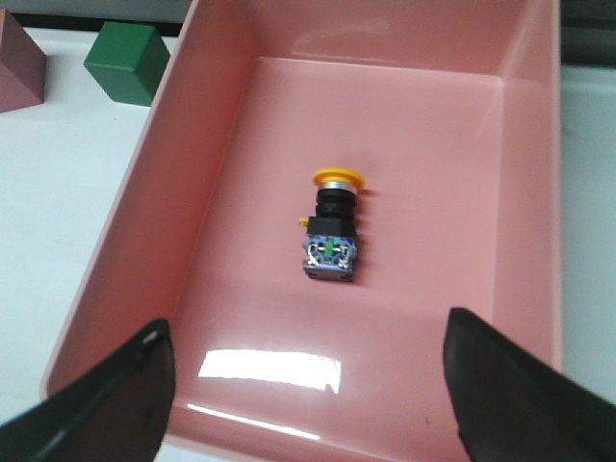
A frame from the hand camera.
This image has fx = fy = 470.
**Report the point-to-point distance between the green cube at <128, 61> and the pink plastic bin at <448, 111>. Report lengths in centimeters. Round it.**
26cm

